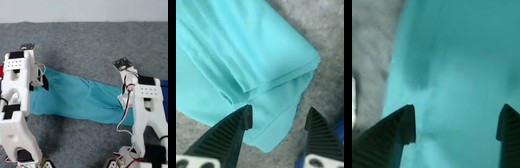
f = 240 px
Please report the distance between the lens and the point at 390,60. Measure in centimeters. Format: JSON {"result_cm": 14.3}
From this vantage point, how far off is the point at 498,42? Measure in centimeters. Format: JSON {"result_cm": 14.2}
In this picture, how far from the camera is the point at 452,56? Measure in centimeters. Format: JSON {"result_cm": 14.4}
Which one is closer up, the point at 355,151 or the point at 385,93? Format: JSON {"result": "point at 355,151"}
